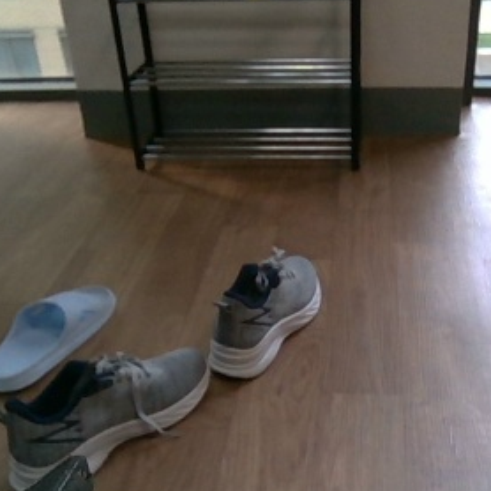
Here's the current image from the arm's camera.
The sneaker at pixel (269,302) has a width of 0.10 meters.
The depth at the rack is 1.65 meters.
The distance between the lens and the sneaker at pixel (269,302) is 0.91 meters.
The longest measurement of the sneaker at pixel (269,302) is around 0.20 meters.
